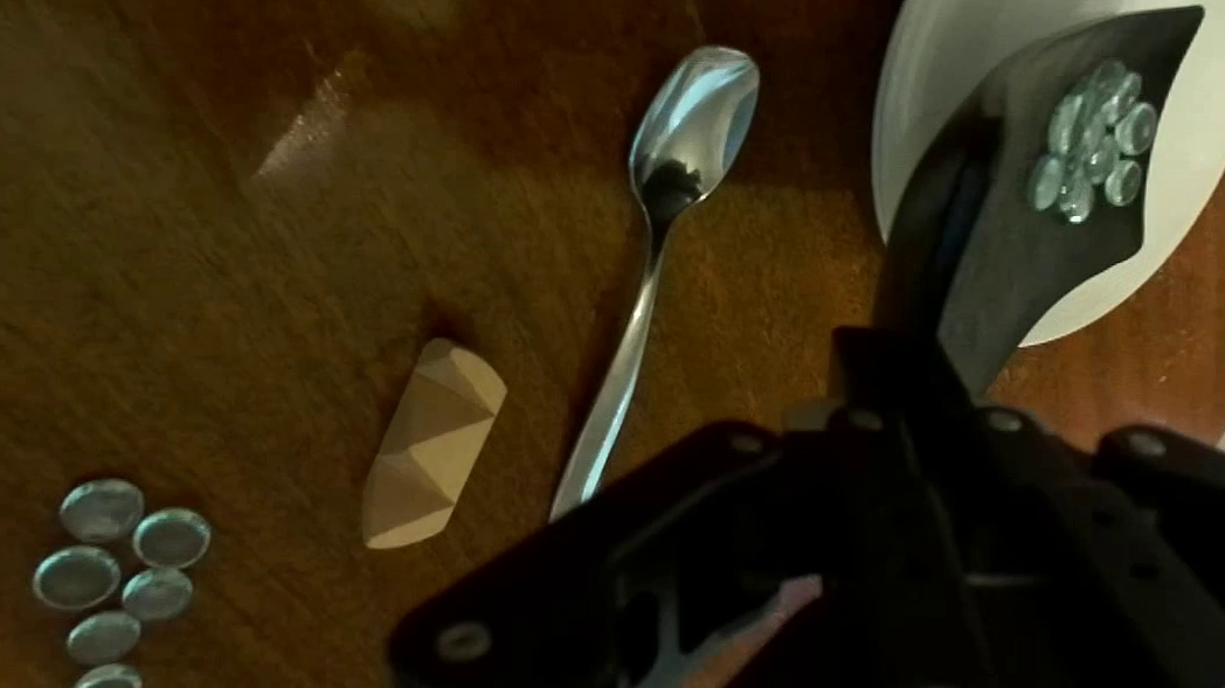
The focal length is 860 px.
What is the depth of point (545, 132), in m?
0.28
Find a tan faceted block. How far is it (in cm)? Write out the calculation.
Pixel: (433, 450)
Edge pixels: (381, 549), (474, 352)
Apparent size = √((474 − 381)² + (549 − 352)²) = 218 px
True size ≈ 7.5 cm
Distance from the camera = focal length × true size ÷ apparent size = 860 × 7.5 ÷ 218 = 29.6 cm
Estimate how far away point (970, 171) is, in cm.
15.8
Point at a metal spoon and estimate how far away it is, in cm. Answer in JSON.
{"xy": [678, 178], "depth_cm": 29.7}
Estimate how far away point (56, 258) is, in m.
0.23
